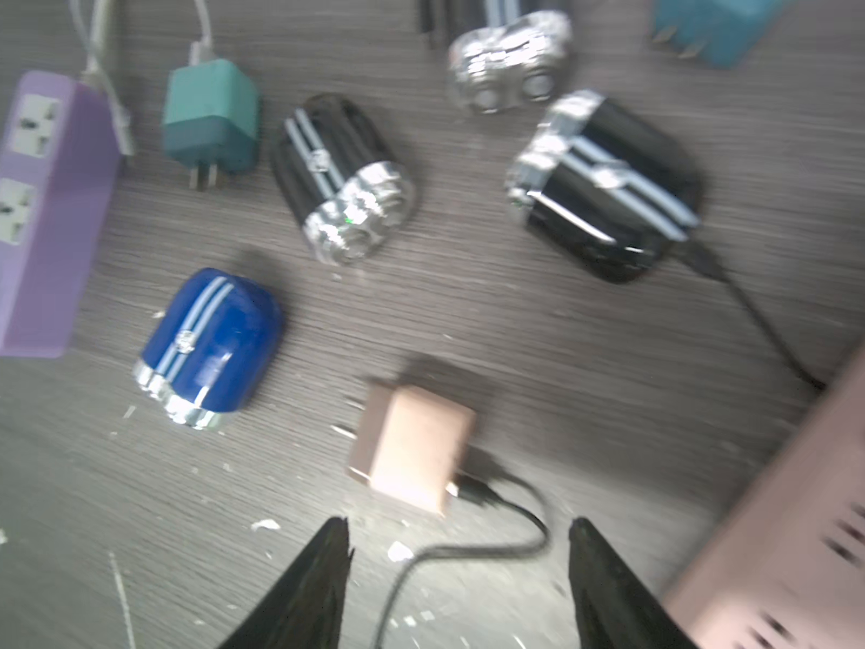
required lateral move for the purple power strip: left
Cam view up-or-down from the gripper's centerline for the purple power strip: up
Euclidean distance to the plugged adapter at (413, 431) from fingertips: 5 centimetres
